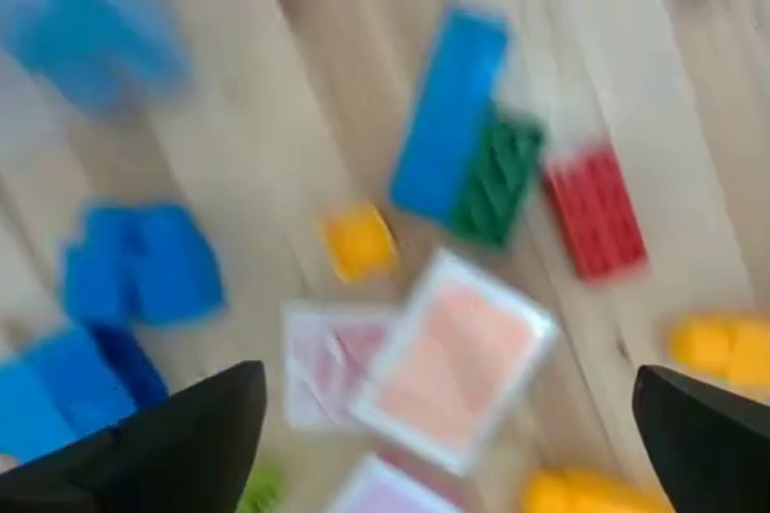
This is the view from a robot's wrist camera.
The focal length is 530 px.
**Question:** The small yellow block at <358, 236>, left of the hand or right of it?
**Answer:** Left

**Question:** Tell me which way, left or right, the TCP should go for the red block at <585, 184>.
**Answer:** Right

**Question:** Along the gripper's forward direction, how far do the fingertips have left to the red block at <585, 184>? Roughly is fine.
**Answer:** Approximately 16 centimeters

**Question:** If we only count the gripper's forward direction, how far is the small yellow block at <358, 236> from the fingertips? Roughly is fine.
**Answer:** Approximately 16 centimeters

